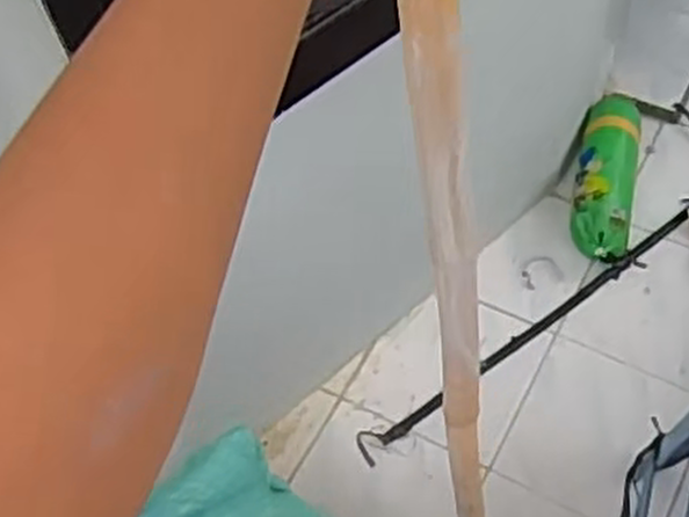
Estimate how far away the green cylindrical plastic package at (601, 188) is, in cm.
191.6
